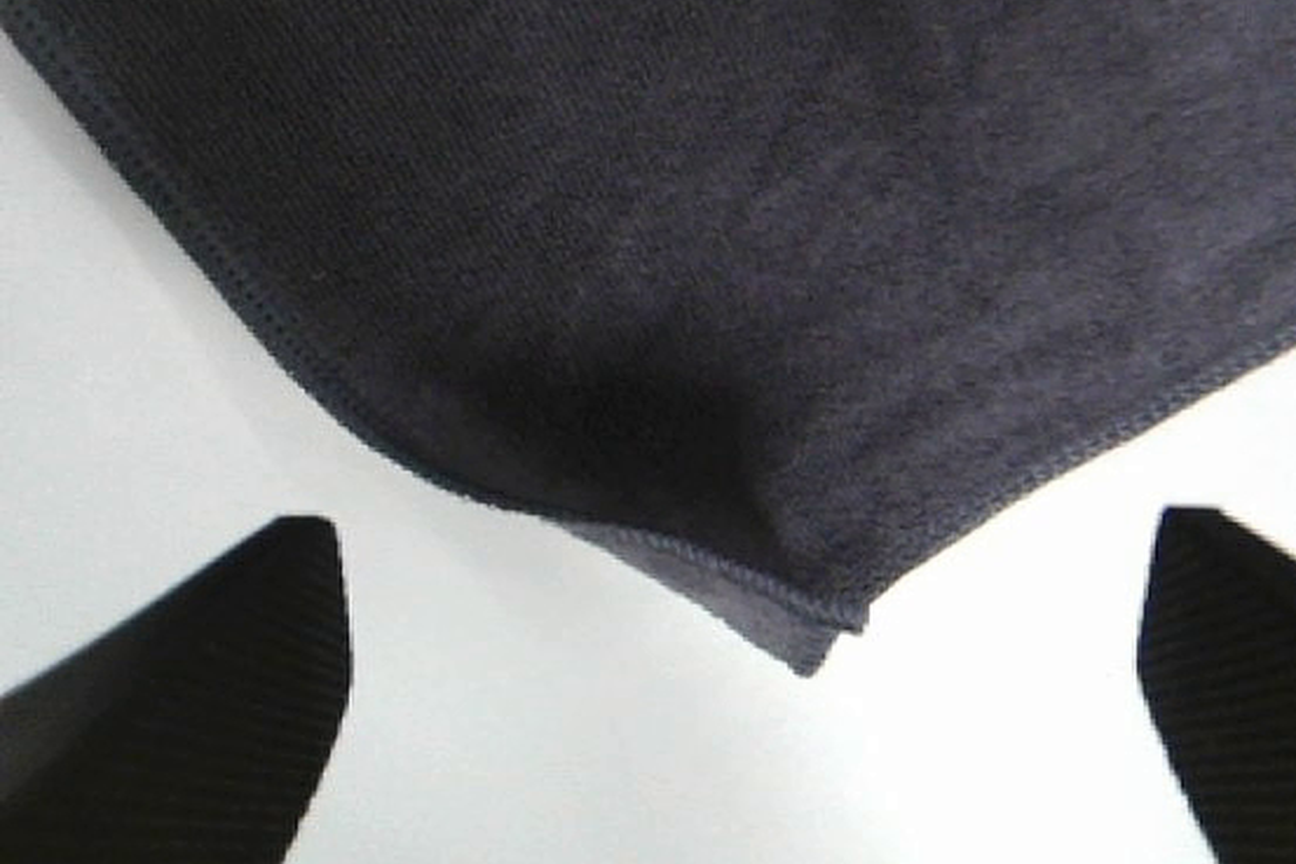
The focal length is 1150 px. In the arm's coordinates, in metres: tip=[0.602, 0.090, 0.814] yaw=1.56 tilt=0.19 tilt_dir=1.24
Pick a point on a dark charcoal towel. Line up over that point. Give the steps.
Dark charcoal towel: at (741, 176)
Going straight down, the gripper lands at: (656, 292)
Offset right in the picture ≈ 0.015 m
Offset up in the picture ≈ 0.019 m
Picture right, in the arm's axes = (cos(yaw), sin(yaw)) = (cos(1.56), sin(1.56)) = (0.011, 1.000)
Picture up, in the arm's axes = (-sin(yaw), cos(yaw)) = (-1.000, 0.011)
Move = offset right * picture right + offset up * picture up = 0.015 * (0.011, 1.000) + 0.019 * (-1.000, 0.011) = (-0.019, 0.015) m
New position = tip + move = (0.602, 0.090) + (-0.019, 0.015) = (0.583, 0.105) m
Length of the move = sqrt((-0.019)^2 + 0.015^2) = 0.024 m
Already lined up (within 0.02 m)? 0.024 >= 0.02, so no
